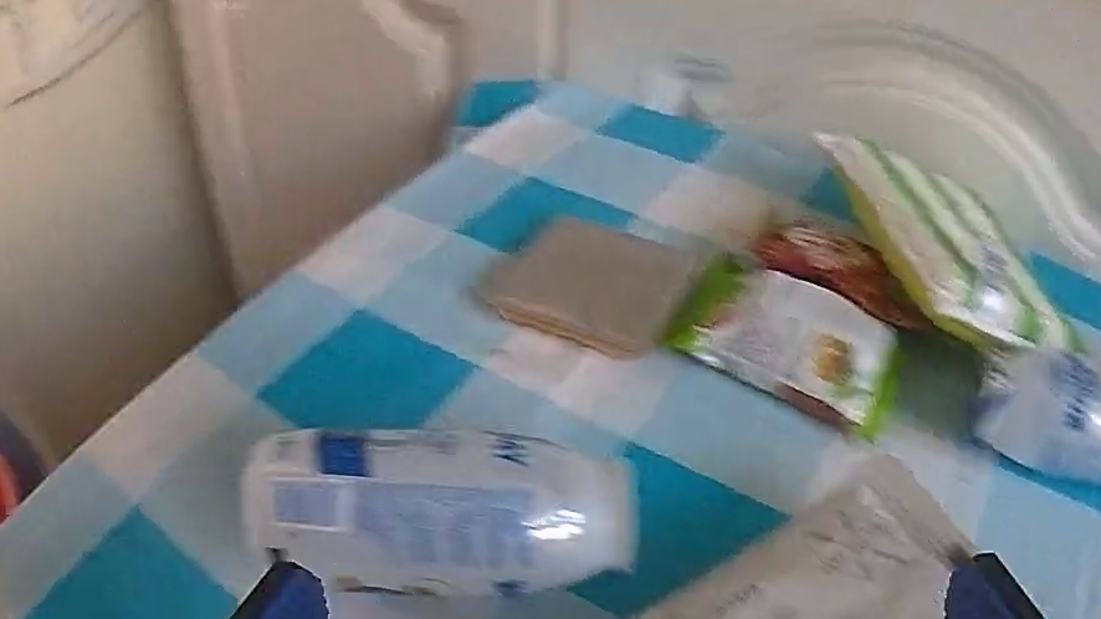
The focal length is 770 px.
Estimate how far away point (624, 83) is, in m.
0.407
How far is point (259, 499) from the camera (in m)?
0.164
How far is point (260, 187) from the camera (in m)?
0.618
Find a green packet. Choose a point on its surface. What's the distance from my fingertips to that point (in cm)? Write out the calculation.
Where the fingertips would meet: pixel (646, 563), depth ≈ 12.9 cm
Green packet: pixel (797, 341), depth ≈ 24.9 cm
Forward = object depth - fingertip depth = 24.9 - 12.9 = 12.0 cm
Right of the fingertips ≈ 5.1 cm
Down from the fingertips ≈ -4.0 cm
Total distance = √(forward² + right² + down²) = √(12.0² + 5.1² + (-4.0)²) = 13.6 cm
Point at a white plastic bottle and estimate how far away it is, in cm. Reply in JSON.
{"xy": [431, 508], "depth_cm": 16.6}
